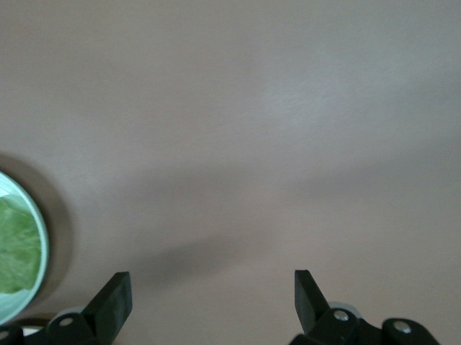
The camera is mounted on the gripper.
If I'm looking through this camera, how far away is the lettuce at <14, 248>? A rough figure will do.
Around 31 cm.

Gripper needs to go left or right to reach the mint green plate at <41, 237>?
Looks like left.

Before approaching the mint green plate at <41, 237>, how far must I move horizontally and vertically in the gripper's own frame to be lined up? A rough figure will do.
Shift 20 cm left and 3 cm down.

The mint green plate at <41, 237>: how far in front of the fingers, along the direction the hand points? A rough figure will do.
About 14 cm, forward only.

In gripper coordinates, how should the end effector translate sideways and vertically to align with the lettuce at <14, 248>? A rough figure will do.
The gripper should go 23 cm left and 4 cm down.

